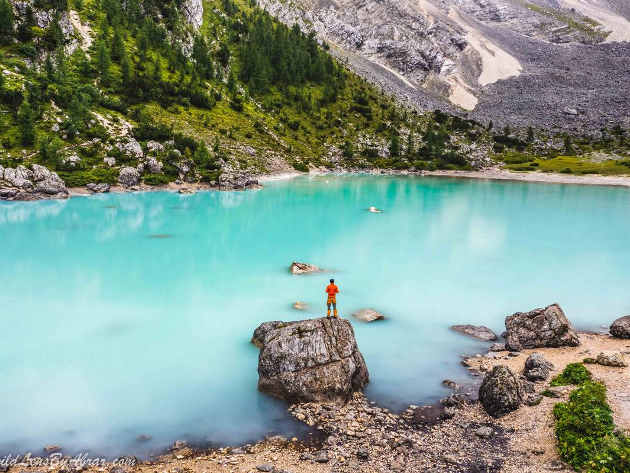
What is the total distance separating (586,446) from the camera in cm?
997

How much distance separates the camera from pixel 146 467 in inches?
426

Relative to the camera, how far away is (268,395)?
1451 centimetres

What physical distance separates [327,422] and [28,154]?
219 feet

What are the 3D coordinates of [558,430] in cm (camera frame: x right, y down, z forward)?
(670, 535, 1123)

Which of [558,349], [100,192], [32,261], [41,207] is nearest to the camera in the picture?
[558,349]

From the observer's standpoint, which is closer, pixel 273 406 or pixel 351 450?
pixel 351 450

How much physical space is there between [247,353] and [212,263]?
15.1m

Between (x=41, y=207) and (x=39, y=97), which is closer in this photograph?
(x=41, y=207)

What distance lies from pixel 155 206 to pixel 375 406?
155 ft

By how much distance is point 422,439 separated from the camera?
39.2 ft

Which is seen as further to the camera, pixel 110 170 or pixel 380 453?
pixel 110 170

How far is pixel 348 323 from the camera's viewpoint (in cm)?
1576

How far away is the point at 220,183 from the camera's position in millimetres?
72001

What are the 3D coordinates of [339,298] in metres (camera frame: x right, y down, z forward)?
(1.49, 3.76, 24.50)

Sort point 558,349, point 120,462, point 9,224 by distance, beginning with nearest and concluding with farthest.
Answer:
point 120,462
point 558,349
point 9,224

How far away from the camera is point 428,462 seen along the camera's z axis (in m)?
10.8

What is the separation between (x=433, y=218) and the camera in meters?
50.3

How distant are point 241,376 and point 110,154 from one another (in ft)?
206

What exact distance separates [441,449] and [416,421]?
1.63m

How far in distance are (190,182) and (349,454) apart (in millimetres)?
66170

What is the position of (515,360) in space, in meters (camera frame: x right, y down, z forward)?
(8.33, 5.16, 16.91)

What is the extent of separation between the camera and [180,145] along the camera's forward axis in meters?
74.4
